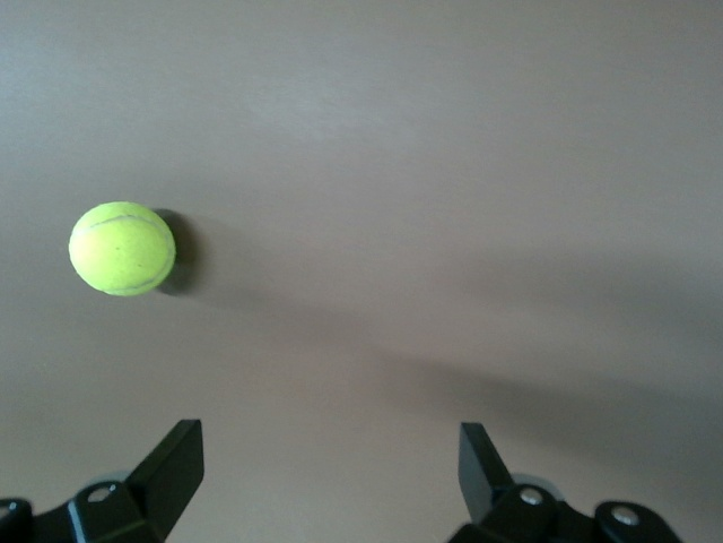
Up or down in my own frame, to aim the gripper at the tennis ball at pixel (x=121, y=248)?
Up.
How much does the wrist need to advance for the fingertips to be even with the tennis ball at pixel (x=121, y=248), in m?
0.131 m.
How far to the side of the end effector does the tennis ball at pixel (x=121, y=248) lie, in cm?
Left by 14.8 cm.
